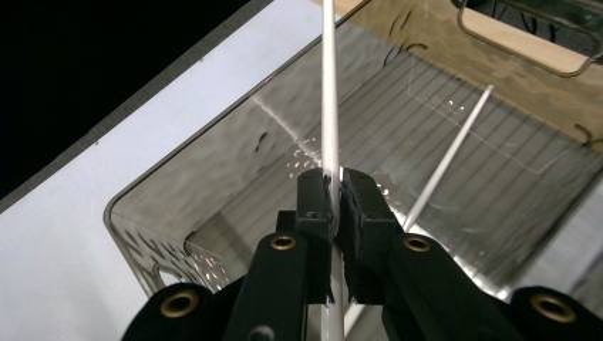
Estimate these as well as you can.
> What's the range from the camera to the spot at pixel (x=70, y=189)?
around 266 mm
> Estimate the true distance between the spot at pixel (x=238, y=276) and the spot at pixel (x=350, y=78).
around 166 mm
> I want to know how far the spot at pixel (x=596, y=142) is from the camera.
around 198 mm
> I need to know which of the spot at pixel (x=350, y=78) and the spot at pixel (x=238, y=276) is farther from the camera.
the spot at pixel (x=350, y=78)
